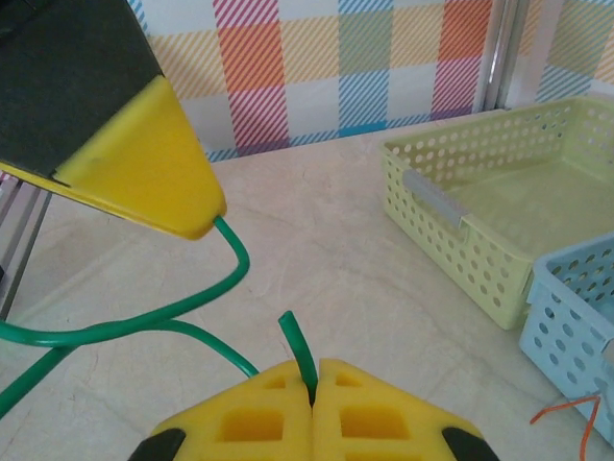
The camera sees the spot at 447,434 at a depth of 0.062 m.
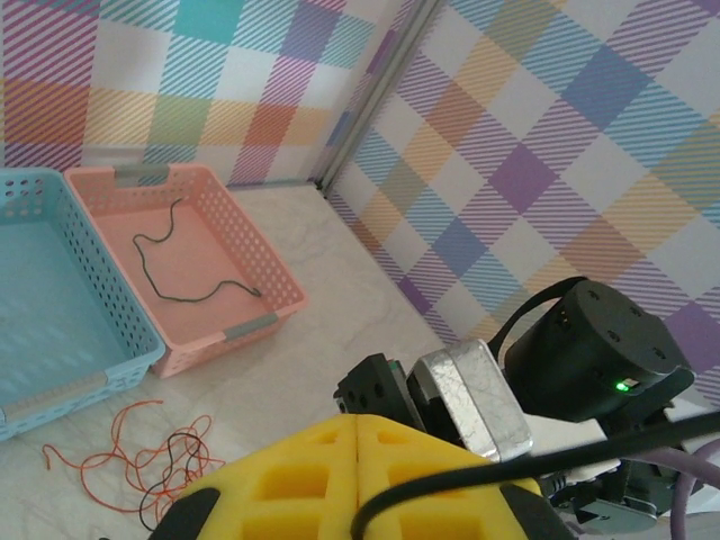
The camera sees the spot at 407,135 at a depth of 0.880 m.
